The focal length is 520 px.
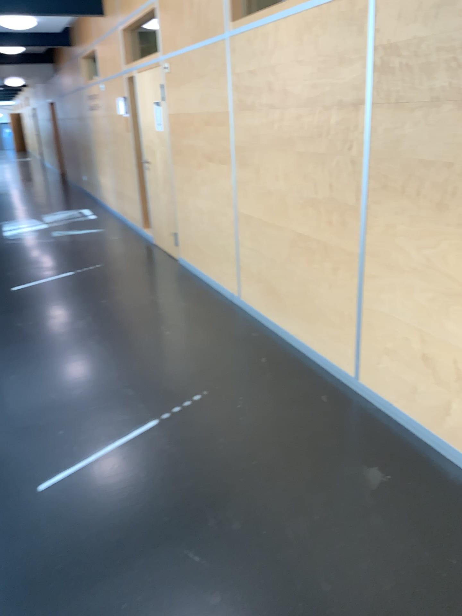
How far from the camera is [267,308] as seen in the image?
12.5ft

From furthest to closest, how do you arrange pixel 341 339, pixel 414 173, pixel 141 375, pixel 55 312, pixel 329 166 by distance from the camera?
pixel 55 312, pixel 141 375, pixel 341 339, pixel 329 166, pixel 414 173

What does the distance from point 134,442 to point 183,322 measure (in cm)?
156

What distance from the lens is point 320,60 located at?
8.83ft

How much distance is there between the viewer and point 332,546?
6.35 ft

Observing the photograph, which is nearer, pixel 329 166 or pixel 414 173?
pixel 414 173

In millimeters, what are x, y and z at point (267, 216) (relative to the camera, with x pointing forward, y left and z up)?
(3514, -252, 575)

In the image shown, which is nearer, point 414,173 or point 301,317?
point 414,173

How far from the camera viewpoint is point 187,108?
4465 millimetres

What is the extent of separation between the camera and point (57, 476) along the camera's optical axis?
93.8 inches

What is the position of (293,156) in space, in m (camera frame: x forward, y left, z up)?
(3.07, -0.38, 0.86)

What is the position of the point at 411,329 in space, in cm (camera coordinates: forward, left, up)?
(241, -84, -13)

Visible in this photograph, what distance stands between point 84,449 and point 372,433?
4.73 ft

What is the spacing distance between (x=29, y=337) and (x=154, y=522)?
227 cm

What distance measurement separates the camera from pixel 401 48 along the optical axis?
7.05 ft

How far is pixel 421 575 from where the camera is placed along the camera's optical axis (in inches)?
71.1

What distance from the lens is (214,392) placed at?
3053mm

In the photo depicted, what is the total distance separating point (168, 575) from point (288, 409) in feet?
3.93

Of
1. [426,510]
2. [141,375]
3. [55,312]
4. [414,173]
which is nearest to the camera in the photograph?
[426,510]

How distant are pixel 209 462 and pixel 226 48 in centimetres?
282

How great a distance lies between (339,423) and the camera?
8.83 feet

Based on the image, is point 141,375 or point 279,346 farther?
point 279,346

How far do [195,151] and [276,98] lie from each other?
1.48 metres
